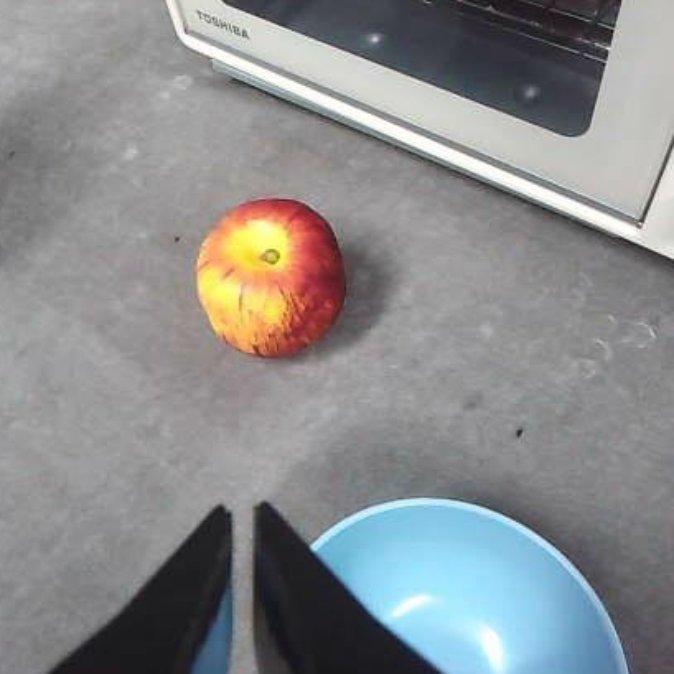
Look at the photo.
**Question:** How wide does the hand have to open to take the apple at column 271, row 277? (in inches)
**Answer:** 2.7 inches

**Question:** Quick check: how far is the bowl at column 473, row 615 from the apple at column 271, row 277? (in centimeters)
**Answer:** Roughly 16.6 centimeters in a straight line.

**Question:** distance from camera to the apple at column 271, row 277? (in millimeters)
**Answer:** Close to 337 millimeters.

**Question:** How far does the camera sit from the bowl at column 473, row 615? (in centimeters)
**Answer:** It's roughly 30.4 centimeters from the lens.

